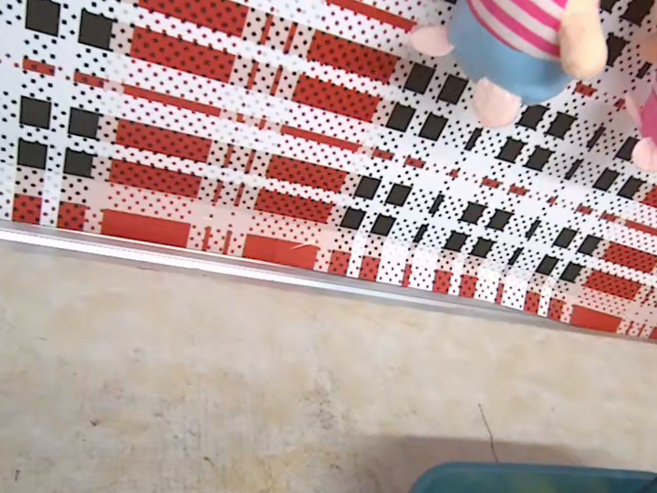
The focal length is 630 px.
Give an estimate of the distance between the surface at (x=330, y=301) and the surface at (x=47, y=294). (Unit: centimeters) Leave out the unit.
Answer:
21.3
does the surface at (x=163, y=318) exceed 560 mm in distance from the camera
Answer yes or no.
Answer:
No.
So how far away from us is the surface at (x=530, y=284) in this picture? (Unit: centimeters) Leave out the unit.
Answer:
65.4
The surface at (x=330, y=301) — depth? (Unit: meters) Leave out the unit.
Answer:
0.528
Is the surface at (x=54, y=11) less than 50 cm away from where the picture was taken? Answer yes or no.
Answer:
Yes.
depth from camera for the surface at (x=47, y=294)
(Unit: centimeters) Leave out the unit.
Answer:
42.8
